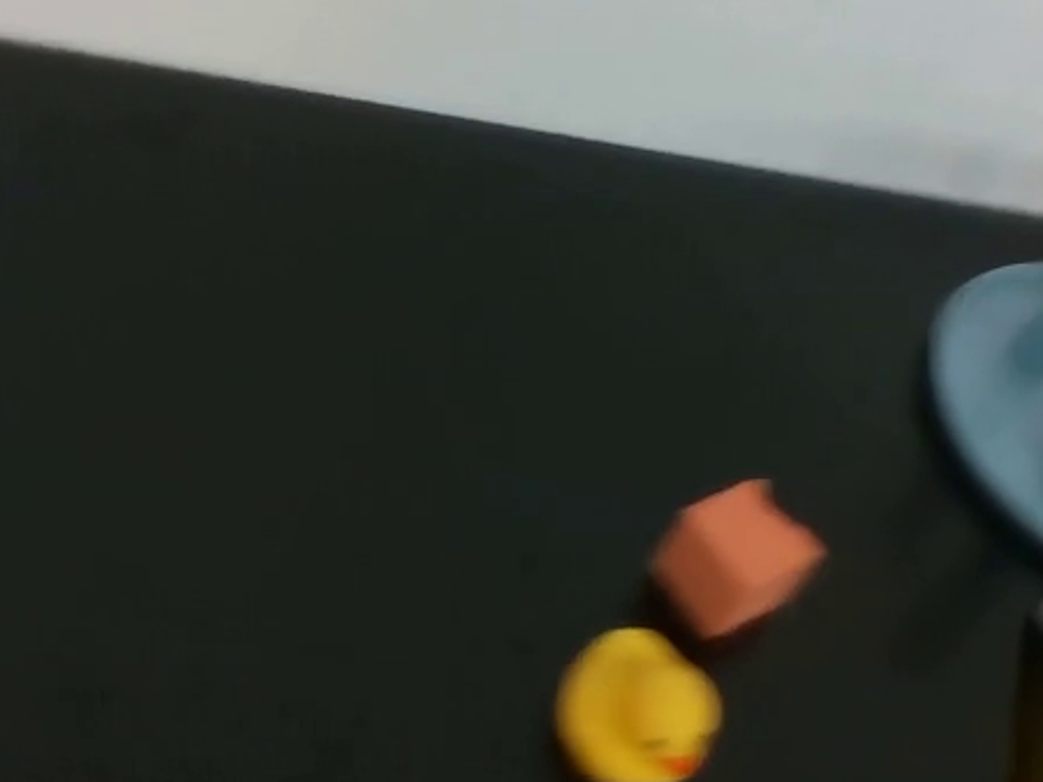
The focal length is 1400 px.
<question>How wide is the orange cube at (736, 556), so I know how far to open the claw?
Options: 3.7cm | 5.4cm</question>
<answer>5.4cm</answer>
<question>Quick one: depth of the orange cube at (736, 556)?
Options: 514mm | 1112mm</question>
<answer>514mm</answer>
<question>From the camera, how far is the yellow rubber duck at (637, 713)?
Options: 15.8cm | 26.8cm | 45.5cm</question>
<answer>45.5cm</answer>
